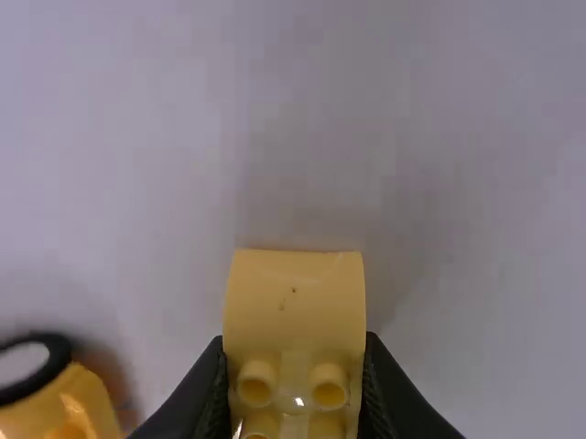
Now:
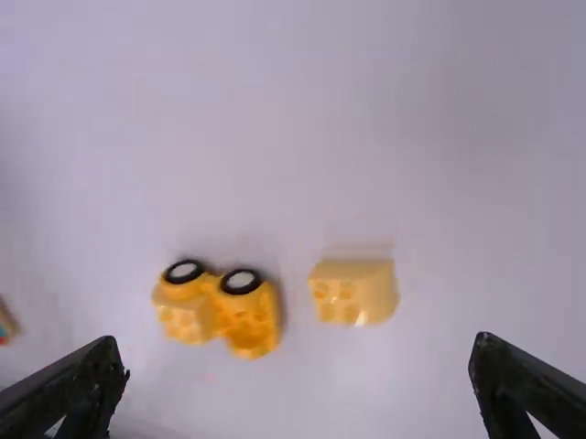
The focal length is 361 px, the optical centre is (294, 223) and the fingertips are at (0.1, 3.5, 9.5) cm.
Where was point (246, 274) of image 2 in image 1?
[34, 349]
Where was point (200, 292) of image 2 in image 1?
out of view
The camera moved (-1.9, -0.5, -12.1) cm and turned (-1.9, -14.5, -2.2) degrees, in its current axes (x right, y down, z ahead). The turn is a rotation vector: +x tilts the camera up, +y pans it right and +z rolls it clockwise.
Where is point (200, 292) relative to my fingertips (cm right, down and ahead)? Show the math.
In image 1: out of view, so can't triangulate
Depth by eye ≈ 25.0 cm
Right of the camera = (x − centre x) × depth / focal length = (200 − 294) × 25.0 / 361 = -6.5 cm
Down from the camera = (y − centre y) × depth / focal length = (292 − 223) × 25.0 / 361 = 4.8 cm
From the fingertips = (right, down, depth) − fingertips = (-6.5, 4.8, 25.0) − (0.1, 3.5, 9.5) = (-6.6, 1.3, 15.5) cm
Is that point where the fingertips would close? no
